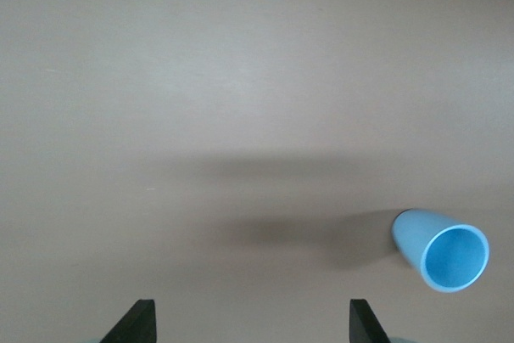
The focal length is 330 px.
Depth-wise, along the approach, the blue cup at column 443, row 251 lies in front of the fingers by 27 centimetres.
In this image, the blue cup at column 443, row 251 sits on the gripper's right.
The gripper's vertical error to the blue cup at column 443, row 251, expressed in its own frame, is 5 centimetres down.
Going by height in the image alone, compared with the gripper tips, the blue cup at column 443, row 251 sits higher.
